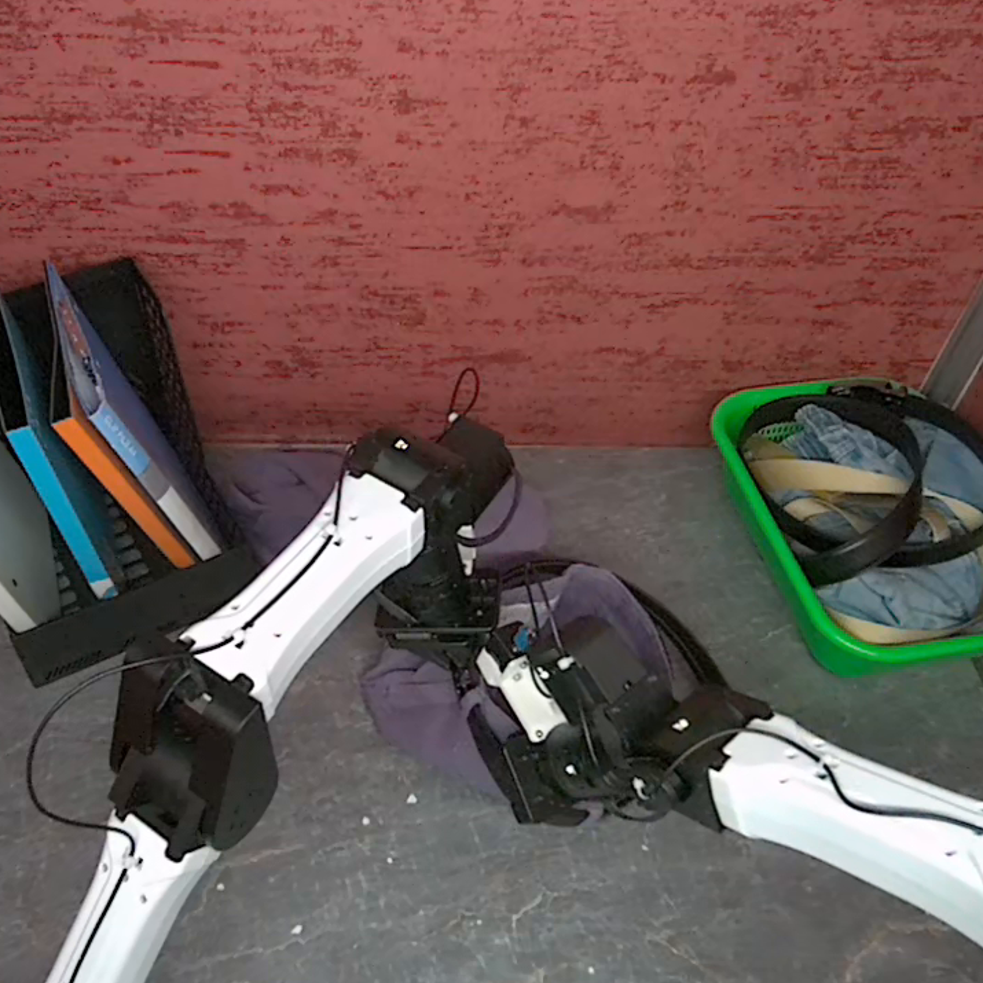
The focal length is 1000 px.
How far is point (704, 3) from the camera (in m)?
0.850
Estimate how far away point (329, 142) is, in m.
0.951
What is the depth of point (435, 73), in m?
0.899
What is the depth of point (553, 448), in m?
1.243
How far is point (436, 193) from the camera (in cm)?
99.0
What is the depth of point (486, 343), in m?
1.142
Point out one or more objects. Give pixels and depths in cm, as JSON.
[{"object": "tan woven belt", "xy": [776, 461], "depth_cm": 114.3}, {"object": "blue denim jeans", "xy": [932, 492], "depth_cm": 103.3}, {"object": "green plastic basket", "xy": [887, 534], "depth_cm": 97.7}, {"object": "blue white folder", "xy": [139, 413], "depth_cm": 112.7}, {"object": "cyan folder", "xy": [26, 415], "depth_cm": 83.1}, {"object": "orange folder", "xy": [105, 475], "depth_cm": 89.4}]
